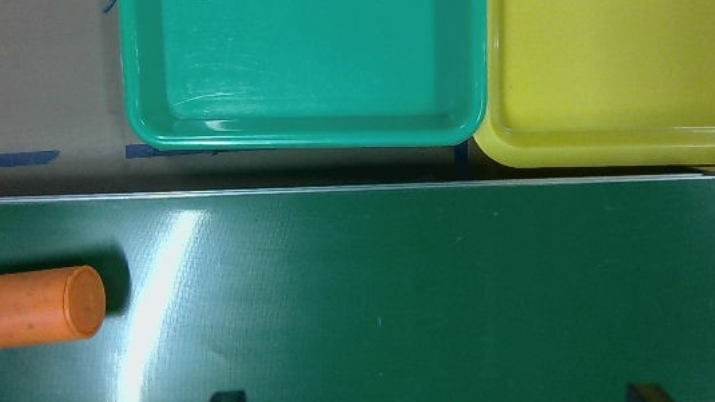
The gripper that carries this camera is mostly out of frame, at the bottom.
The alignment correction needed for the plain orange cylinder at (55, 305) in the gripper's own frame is 21.3 cm left and 4.3 cm down.
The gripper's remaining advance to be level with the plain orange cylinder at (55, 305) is 21.1 cm.
